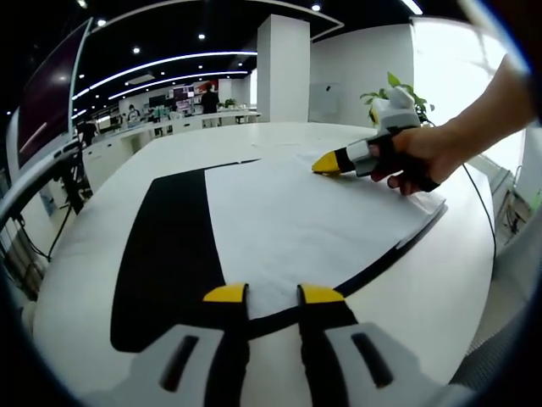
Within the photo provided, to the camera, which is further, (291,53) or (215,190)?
(291,53)

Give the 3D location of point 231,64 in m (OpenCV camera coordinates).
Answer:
(-1.481, -4.964, 4.844)

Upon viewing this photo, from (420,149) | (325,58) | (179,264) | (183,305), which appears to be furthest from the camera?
(325,58)

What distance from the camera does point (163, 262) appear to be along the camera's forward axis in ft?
0.45

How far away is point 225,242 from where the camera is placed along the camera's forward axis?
161 millimetres

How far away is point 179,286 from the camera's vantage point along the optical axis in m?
0.12

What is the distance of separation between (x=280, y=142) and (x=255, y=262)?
0.45 m

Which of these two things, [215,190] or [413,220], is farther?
[215,190]

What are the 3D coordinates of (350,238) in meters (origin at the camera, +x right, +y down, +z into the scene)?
(0.074, 0.034, 0.158)

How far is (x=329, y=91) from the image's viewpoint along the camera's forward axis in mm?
2759

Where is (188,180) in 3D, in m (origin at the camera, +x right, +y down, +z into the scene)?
(-0.150, -0.041, 0.289)

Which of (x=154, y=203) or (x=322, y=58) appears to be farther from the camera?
(x=322, y=58)

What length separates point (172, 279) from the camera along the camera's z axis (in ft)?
0.40

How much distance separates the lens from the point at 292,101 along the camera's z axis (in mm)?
2571

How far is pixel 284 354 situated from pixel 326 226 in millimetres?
127

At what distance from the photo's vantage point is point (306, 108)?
2.73 m

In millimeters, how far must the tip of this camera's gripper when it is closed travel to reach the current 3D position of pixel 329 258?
53

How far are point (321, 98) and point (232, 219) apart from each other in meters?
3.67

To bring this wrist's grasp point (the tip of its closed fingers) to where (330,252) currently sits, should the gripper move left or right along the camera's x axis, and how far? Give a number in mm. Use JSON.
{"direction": "right", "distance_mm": 47}

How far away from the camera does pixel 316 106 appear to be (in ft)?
10.55

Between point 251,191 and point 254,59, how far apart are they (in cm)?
664.9

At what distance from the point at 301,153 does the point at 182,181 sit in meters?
0.25

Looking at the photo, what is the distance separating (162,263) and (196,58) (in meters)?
6.35

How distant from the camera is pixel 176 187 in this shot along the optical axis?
0.872 feet

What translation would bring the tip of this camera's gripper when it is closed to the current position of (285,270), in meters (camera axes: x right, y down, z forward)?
(0.007, -0.005, 0.018)

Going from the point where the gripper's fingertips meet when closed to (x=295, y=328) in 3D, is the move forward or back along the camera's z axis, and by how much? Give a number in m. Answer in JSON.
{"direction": "back", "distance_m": 0.020}

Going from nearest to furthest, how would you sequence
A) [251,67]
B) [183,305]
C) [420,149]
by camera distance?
[183,305] < [420,149] < [251,67]
